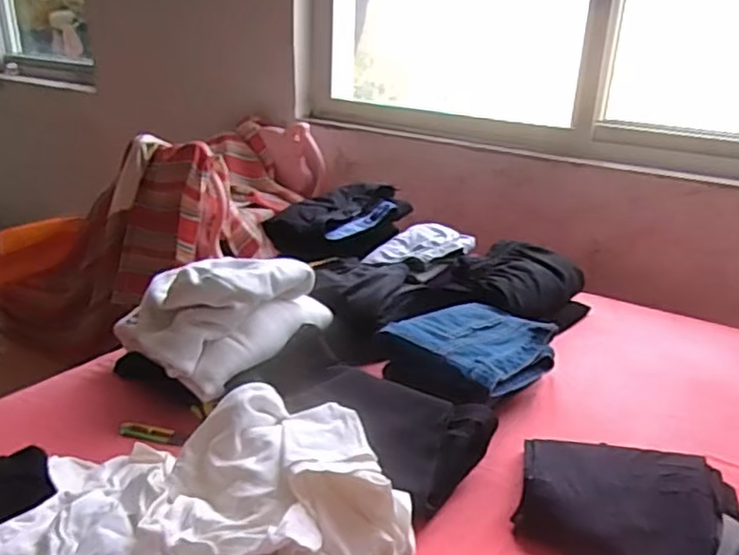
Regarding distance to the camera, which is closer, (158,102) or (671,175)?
(671,175)

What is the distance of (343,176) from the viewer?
1.93m

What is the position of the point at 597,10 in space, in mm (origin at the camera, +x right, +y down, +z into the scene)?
(521, -608, 1465)

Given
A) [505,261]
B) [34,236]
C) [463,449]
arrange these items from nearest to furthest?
[463,449], [505,261], [34,236]

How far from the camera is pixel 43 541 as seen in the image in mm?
630

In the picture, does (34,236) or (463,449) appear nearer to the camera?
(463,449)

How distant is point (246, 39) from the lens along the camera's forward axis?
2.08m

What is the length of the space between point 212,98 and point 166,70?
0.19 metres

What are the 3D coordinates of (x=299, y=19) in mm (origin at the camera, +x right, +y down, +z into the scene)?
(-202, -746, 1856)

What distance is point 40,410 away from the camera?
993 millimetres

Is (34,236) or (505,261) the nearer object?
(505,261)

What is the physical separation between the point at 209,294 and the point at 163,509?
1.186ft

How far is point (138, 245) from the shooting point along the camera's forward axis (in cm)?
173.9

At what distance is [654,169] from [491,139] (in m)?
0.41

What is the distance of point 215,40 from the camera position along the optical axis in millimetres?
2138

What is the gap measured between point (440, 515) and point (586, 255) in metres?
1.05

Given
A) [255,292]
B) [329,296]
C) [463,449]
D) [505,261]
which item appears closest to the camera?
[463,449]

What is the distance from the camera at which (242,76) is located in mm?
2126

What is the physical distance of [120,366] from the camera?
1094mm

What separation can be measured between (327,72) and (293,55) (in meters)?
0.11

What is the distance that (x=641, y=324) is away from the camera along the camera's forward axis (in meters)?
1.28

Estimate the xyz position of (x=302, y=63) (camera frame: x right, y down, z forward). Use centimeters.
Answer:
(-20.0, -64.0, 191.8)

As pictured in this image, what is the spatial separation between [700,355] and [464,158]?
0.80 meters
